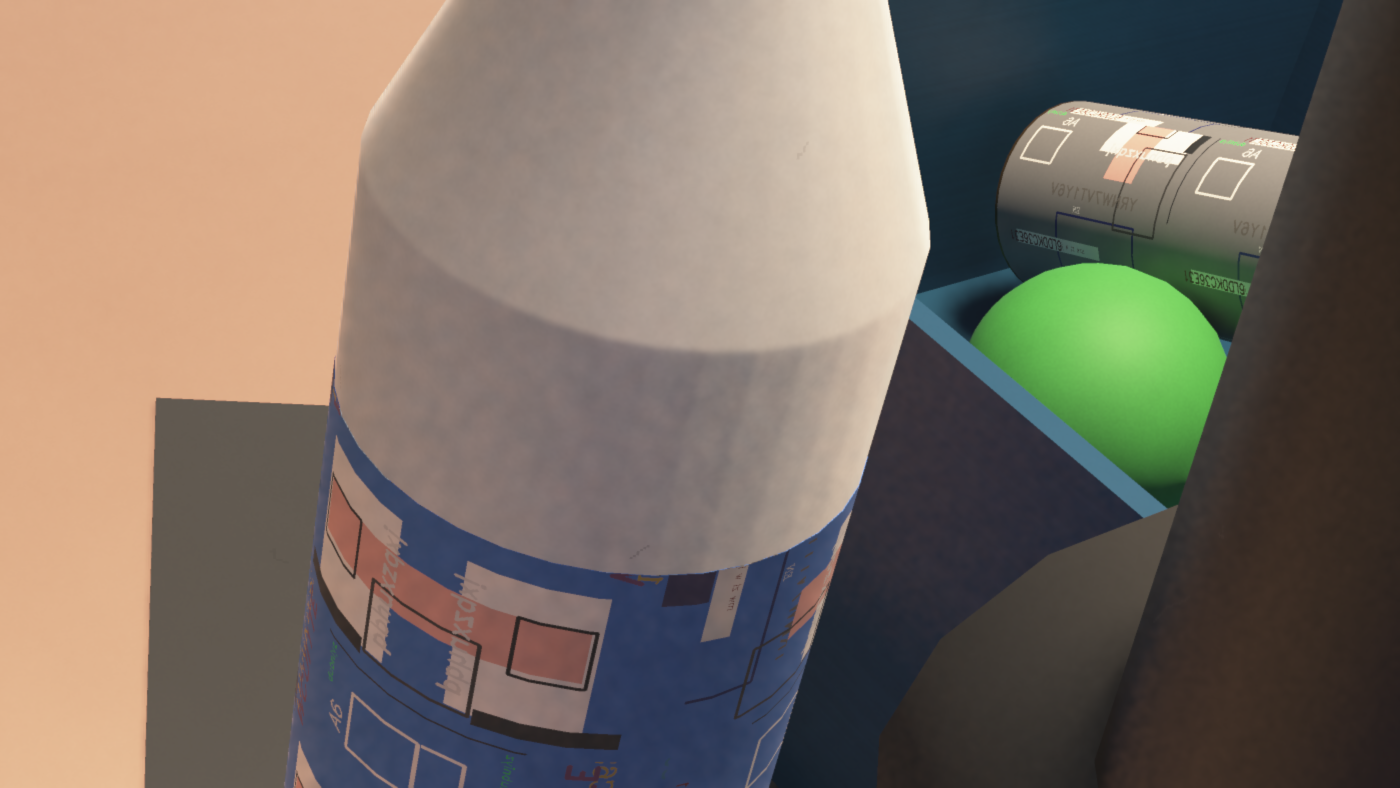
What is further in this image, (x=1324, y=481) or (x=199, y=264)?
(x=199, y=264)

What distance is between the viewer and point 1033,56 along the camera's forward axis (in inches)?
23.59

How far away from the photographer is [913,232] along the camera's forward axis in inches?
11.25

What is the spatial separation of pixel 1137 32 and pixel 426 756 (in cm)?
38.1

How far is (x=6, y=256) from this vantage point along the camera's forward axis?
22.49 inches

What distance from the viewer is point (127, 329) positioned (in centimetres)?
55.6

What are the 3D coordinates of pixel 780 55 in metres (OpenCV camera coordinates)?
(0.009, -0.039, 0.260)

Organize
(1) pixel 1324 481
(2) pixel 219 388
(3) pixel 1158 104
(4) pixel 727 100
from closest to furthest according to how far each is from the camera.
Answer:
(1) pixel 1324 481 < (4) pixel 727 100 < (2) pixel 219 388 < (3) pixel 1158 104

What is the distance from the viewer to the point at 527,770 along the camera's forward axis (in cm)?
30.7

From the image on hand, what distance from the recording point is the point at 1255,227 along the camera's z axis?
1.724 ft

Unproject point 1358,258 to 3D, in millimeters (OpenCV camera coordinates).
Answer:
(51, -10, 172)

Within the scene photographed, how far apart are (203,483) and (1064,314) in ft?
0.666

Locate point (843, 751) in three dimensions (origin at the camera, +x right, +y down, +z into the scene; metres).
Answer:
(0.029, 0.072, 0.450)

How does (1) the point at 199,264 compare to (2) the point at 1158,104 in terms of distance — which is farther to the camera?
(2) the point at 1158,104

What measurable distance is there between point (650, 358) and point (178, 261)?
0.345 meters

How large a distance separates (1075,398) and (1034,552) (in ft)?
0.422

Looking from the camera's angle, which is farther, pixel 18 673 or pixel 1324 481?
pixel 18 673

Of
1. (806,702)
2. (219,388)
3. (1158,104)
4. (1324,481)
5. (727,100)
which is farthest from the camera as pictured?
(1158,104)

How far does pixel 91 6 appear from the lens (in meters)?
0.682

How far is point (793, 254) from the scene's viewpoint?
267mm

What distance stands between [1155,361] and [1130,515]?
151 millimetres

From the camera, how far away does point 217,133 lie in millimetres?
637

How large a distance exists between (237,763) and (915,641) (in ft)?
0.454
